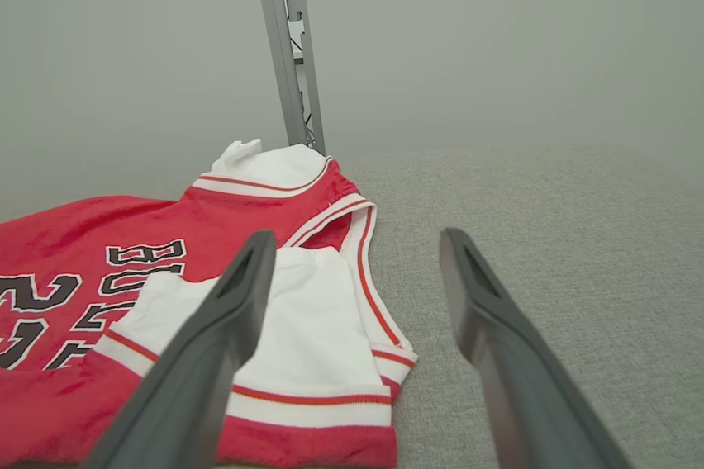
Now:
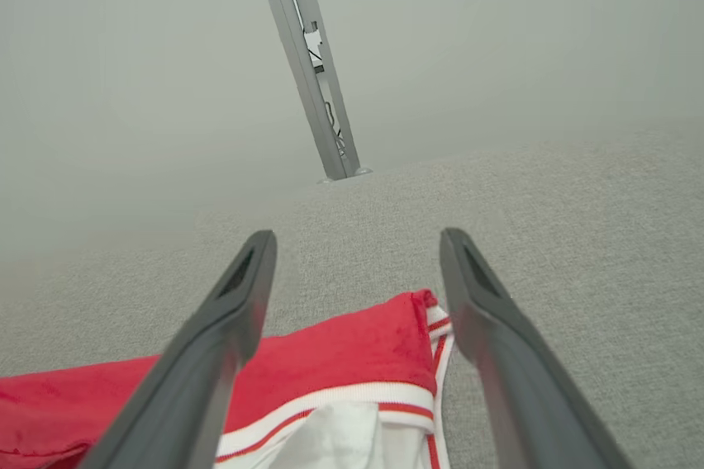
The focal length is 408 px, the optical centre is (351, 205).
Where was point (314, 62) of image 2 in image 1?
[295, 53]
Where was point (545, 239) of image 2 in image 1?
[490, 221]
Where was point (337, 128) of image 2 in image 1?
[308, 115]
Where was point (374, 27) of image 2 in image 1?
[355, 28]
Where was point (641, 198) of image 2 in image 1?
[570, 197]
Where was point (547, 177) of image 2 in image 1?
[496, 174]
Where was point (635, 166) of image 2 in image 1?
[568, 173]
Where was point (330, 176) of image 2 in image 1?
hidden
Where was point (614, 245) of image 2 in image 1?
[544, 229]
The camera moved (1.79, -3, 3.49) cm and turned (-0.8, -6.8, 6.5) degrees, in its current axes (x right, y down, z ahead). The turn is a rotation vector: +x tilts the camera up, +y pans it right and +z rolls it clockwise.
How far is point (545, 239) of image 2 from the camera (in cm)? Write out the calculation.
Match in image 1: (490, 221)
Lens distortion: small
With the camera's turn undone = (490, 221) rotated by (0.8, 6.8, -6.5) degrees = (547, 196)
Disparity in y = 196 - 239 = -43 px
Pixels from centre = 196 - 205 = -9 px
Depth = (focal length * move down - pixels from centre * move ahead) / disparity = (408 * (-3) - (-9) * 3.49) / (-43) = (-1224 - (-31.41)) / (-43) = -1192.59 / (-43) = 27.7 cm
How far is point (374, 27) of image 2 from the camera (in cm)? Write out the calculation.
Match in image 1: (355, 28)
Lens distortion: small
With the camera's turn undone = (355, 28) rotated by (0.8, 6.8, -6.5) degrees = (383, 18)
Disparity in x = 383 - 374 = 9 px, too small to triangulate
Estimated depth ~ 64.3 cm
